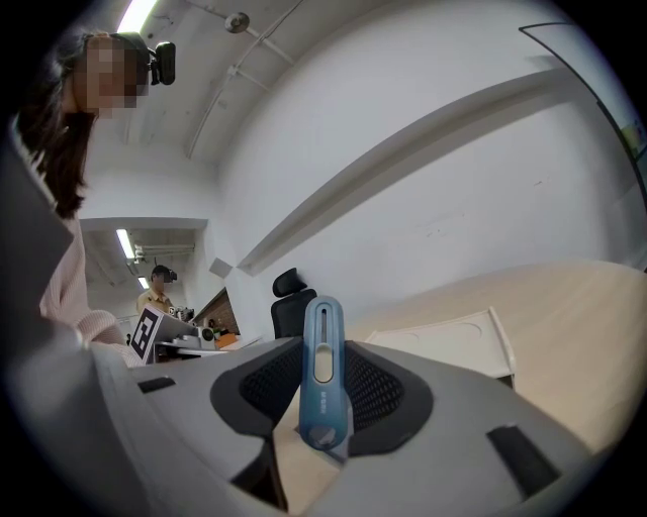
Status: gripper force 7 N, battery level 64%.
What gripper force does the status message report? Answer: The reported gripper force is 7 N.
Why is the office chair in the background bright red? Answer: The office chair in the background is black, not red.
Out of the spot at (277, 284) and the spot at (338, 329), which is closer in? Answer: spot at (338, 329)
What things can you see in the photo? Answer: Gripper, handheld tool, table, white tray, office chair, two people, ceiling lights
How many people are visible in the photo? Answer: There are two people visible.
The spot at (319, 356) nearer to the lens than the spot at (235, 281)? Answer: Yes.
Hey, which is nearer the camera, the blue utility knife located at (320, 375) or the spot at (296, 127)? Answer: blue utility knife located at (320, 375)
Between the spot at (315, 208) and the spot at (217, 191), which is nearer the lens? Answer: spot at (315, 208)
